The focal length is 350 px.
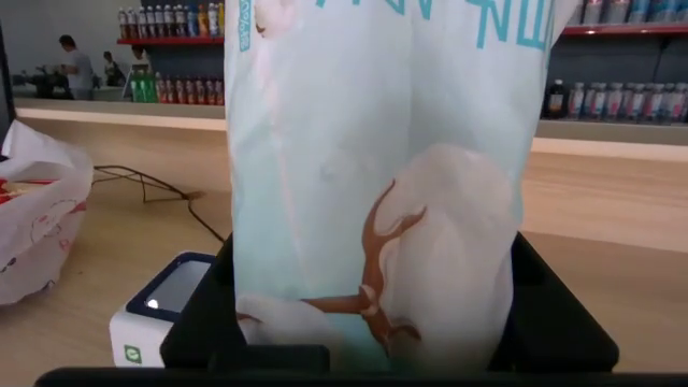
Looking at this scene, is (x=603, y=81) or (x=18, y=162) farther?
(x=603, y=81)

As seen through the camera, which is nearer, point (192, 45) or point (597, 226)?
point (597, 226)

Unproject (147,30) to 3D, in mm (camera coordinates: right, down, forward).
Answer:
(-1119, -926, 2013)

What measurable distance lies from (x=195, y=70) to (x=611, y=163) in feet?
7.341

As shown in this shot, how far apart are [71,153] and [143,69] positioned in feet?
6.501

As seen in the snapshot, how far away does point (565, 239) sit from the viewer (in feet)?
1.665

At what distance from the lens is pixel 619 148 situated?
15.03 inches

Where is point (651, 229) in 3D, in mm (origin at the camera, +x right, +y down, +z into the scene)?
(407, 49, 466)

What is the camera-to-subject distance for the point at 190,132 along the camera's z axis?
671 mm

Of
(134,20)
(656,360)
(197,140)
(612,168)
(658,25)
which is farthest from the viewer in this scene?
(134,20)

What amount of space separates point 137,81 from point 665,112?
2.601 m

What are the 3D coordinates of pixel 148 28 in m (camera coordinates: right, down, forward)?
(-1.108, -0.934, 2.004)

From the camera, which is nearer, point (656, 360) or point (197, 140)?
point (656, 360)

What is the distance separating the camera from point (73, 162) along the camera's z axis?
453 mm

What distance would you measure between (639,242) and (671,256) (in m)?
0.041

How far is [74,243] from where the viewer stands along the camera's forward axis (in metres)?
0.527

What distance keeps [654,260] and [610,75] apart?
140.5 cm

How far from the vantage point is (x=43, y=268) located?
1.345 feet

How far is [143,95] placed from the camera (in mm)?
2109

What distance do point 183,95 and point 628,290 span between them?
219.7 cm

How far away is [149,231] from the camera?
558 millimetres

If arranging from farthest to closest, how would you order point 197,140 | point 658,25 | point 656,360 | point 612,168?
1. point 658,25
2. point 197,140
3. point 612,168
4. point 656,360

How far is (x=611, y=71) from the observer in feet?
4.941
